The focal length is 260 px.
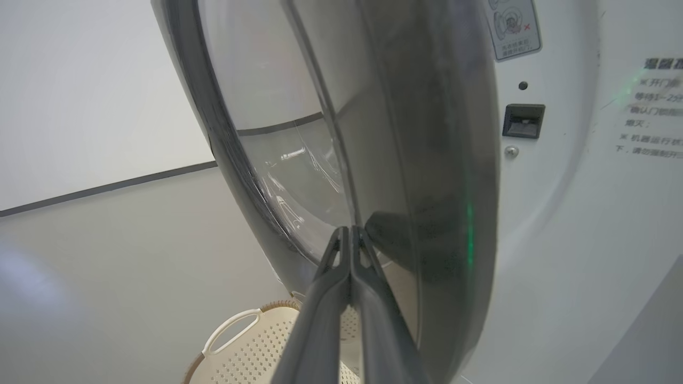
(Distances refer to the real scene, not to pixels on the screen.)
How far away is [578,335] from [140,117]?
69.67 inches

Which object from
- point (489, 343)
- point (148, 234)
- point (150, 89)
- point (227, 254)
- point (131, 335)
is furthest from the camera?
point (150, 89)

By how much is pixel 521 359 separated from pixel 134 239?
1.205m

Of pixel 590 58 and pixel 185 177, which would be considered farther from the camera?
pixel 185 177

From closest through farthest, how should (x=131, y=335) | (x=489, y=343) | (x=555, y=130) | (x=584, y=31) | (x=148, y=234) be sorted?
(x=584, y=31) < (x=555, y=130) < (x=489, y=343) < (x=131, y=335) < (x=148, y=234)

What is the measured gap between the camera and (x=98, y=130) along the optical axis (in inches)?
53.12

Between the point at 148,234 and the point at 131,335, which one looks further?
the point at 148,234

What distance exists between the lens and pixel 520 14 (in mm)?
127

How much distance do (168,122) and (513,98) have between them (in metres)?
1.623

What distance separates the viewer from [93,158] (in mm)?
1379

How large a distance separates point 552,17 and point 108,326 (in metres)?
0.966

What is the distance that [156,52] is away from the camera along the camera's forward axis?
46.72 inches

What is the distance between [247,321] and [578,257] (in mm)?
470

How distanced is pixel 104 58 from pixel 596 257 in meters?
1.792

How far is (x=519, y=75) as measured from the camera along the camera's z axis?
141 millimetres

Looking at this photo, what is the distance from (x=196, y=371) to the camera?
390mm

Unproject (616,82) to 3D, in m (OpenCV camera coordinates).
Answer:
(0.121, -0.048, 0.108)

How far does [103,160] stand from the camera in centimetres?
141.0

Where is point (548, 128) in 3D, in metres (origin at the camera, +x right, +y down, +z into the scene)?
(0.115, -0.035, 0.141)

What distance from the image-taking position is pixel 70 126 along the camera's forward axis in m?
1.301

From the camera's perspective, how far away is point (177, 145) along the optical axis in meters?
1.423

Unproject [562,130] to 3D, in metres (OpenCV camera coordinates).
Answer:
(0.116, -0.032, 0.134)

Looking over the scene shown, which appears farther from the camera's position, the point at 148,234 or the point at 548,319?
the point at 148,234
